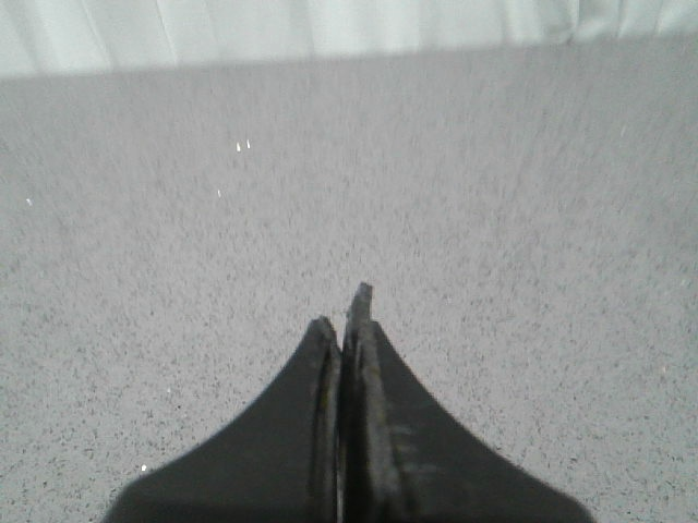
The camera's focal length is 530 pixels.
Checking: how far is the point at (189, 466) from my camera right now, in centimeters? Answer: 6.1 centimeters.
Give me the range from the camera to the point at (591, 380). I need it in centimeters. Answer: 38.2 centimeters.
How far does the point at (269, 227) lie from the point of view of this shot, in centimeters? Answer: 51.1 centimeters.
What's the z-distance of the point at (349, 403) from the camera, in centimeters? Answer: 10.0 centimeters.
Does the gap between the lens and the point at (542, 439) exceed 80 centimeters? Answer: No.
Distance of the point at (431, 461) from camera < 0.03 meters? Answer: No.
